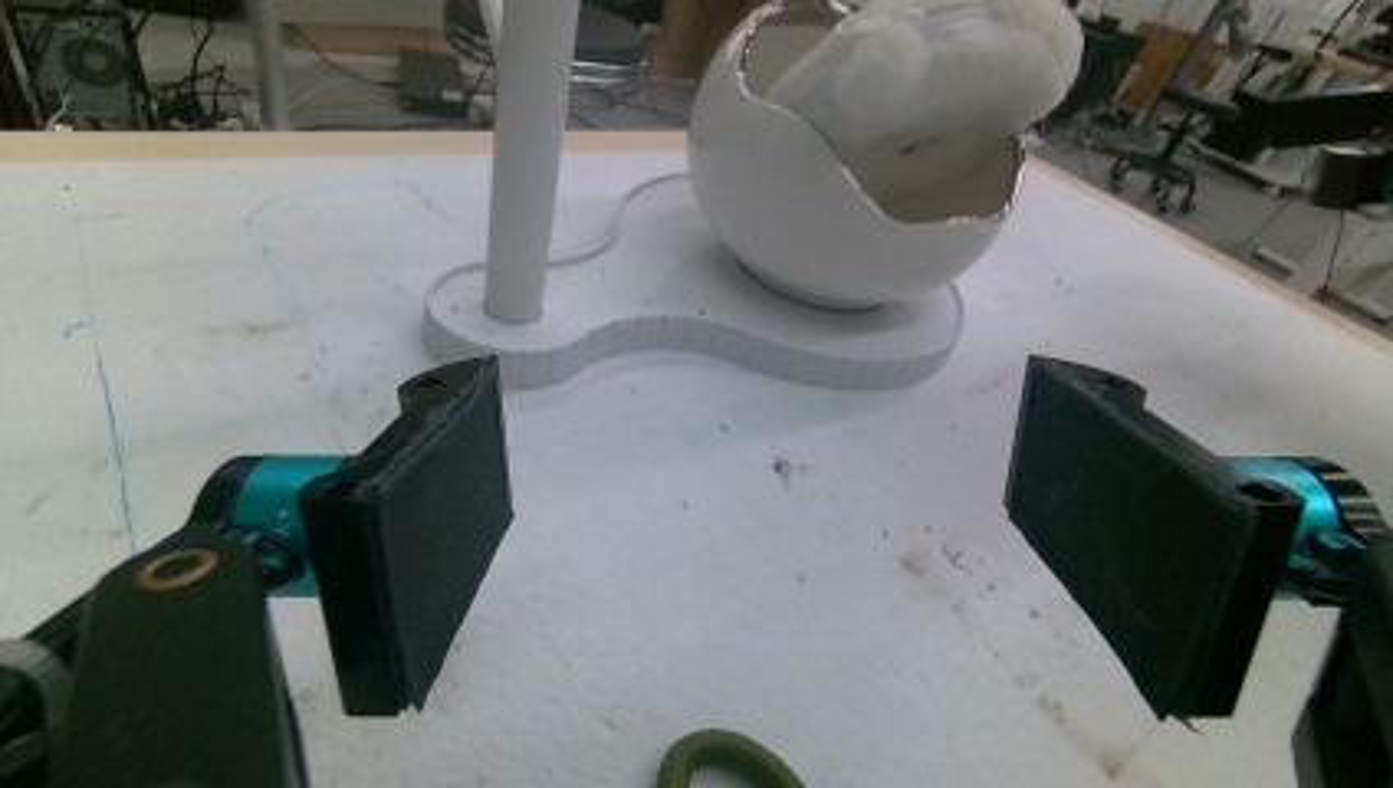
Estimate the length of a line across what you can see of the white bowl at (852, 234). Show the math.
True size ≈ 12.4 cm
Edge pixels: (706, 72), (966, 268)
Size in pixels = √((966 - 706)² + (268 - 72)²) = 326 px
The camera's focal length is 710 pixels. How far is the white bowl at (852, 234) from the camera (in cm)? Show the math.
Distance = focal length · true size / size in pixels = 710 · 12.4 / 326 = 27.0 cm
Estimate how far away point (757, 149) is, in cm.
24.8
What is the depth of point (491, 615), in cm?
16.9
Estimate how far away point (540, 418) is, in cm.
22.6
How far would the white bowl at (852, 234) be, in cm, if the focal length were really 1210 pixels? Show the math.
Distance = focal length · true size / size in pixels = 1210 · 12.4 / 326 = 46.0 cm
